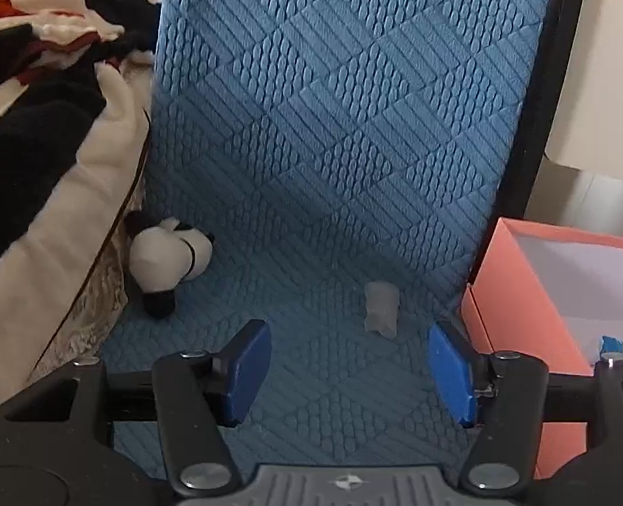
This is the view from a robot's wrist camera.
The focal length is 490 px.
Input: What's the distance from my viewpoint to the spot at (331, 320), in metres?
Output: Estimated at 0.474 m.
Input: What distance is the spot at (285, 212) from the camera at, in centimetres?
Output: About 49.6 cm.
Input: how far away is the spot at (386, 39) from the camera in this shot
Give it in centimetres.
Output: 40.6 cm from the camera.
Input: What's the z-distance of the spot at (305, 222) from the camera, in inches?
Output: Approximately 19.7 in.
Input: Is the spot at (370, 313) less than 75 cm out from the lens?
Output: Yes
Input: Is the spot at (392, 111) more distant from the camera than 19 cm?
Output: Yes
